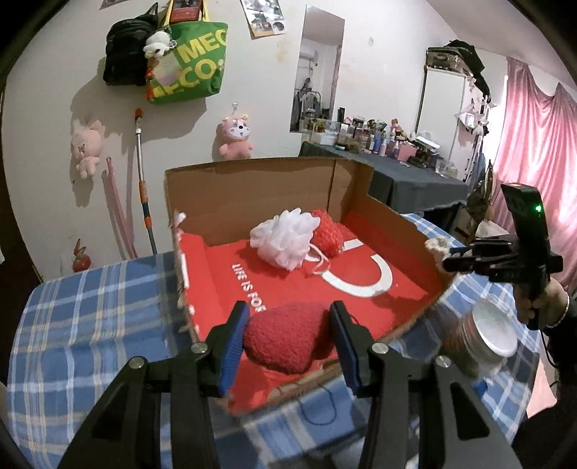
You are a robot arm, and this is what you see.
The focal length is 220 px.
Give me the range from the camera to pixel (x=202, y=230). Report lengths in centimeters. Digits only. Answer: 33
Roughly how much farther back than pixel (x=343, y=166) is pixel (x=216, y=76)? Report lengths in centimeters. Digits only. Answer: 27
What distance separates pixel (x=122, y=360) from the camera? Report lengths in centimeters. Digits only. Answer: 17
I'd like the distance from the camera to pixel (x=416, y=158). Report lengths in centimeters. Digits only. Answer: 131
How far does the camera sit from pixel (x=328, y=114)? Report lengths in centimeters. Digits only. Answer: 120
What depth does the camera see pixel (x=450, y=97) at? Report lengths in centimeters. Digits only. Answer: 116
